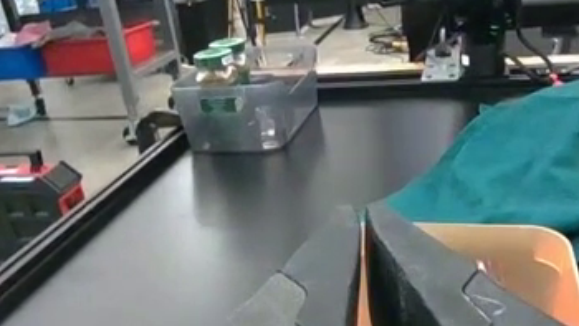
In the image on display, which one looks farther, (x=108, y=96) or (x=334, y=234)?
(x=108, y=96)

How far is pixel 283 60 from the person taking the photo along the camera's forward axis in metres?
0.716

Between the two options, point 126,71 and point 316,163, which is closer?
point 316,163

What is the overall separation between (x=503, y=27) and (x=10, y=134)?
146.06 inches

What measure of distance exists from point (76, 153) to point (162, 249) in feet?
9.829

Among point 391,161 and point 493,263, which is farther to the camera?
point 391,161

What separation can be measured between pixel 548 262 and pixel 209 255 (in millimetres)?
257

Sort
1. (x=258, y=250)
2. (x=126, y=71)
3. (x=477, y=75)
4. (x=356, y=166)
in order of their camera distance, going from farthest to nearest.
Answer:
(x=126, y=71), (x=477, y=75), (x=356, y=166), (x=258, y=250)

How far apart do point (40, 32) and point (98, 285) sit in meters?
3.368

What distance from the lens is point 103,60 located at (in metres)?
3.106

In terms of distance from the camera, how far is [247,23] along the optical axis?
1194 mm

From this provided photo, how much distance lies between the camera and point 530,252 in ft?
0.967

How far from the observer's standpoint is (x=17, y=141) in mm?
3567

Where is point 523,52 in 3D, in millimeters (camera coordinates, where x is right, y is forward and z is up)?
(370, 821, 175)

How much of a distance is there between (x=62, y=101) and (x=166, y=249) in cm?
417.8

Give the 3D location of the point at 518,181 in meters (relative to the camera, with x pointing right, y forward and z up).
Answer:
(0.181, 0.415, -0.014)

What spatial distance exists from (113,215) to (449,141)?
0.355m

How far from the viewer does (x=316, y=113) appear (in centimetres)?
71.6

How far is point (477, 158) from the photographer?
0.461m

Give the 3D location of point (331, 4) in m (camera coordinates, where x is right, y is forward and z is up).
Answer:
(0.088, 1.095, 0.330)

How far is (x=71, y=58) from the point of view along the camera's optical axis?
10.338 ft

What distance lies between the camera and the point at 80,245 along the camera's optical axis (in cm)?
48.8

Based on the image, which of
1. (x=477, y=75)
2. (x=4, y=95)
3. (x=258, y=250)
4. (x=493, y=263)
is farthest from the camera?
(x=4, y=95)
